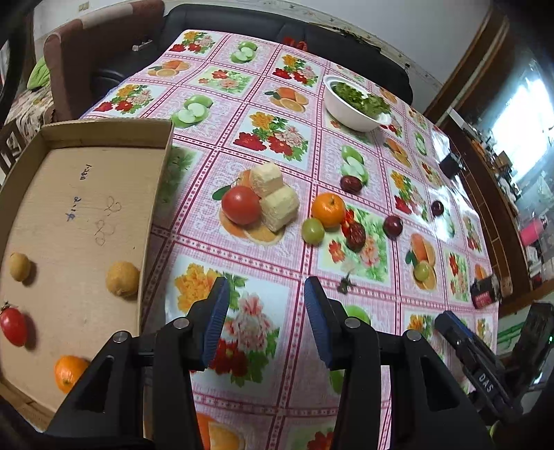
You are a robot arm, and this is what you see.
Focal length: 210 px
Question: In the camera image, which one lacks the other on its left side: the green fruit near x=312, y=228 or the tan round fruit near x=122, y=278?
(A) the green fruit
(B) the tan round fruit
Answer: B

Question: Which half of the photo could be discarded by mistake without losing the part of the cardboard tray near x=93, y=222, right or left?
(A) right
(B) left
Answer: A

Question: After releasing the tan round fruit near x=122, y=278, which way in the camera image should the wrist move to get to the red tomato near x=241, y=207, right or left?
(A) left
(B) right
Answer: B

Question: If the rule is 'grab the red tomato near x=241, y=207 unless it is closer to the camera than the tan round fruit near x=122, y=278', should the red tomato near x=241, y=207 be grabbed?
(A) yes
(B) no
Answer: A

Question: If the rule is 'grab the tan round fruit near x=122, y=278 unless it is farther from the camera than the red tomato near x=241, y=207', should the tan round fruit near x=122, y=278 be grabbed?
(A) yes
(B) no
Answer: A

